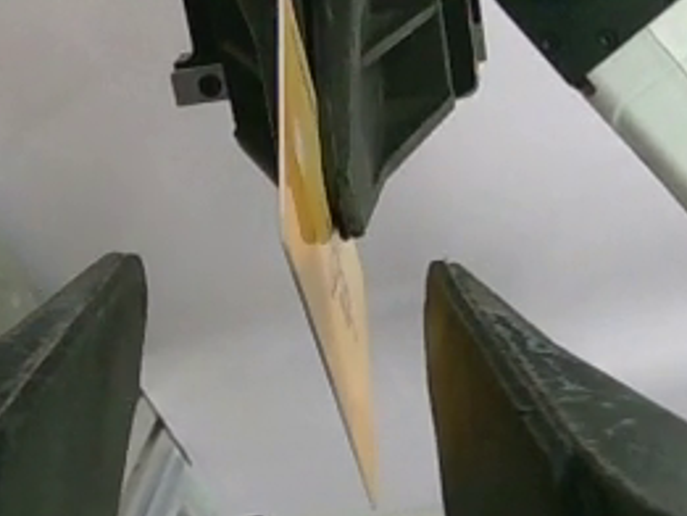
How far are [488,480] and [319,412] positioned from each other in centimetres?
65.4

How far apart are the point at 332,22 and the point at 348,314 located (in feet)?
0.18

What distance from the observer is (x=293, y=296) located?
0.72 metres

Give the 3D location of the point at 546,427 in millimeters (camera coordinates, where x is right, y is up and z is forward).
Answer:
(18, -15, 93)

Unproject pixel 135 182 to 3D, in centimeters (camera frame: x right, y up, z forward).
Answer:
(-14.1, 5.1, 69.5)

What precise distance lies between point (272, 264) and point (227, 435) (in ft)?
0.47

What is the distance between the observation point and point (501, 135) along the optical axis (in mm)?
665

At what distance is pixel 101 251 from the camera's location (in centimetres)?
71.8

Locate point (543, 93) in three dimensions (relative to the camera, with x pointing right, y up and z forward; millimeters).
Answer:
(126, 105, 652)

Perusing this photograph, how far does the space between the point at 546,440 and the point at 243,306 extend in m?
0.64

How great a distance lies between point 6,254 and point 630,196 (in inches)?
16.09

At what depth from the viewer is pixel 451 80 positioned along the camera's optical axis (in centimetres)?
24.4

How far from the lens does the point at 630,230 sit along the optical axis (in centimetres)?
68.8

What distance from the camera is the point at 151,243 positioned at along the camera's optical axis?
713mm

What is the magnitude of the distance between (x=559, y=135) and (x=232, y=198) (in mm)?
218

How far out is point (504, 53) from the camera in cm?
64.3

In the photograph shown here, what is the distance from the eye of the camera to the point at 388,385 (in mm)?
747

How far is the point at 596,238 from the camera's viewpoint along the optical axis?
2.268 ft
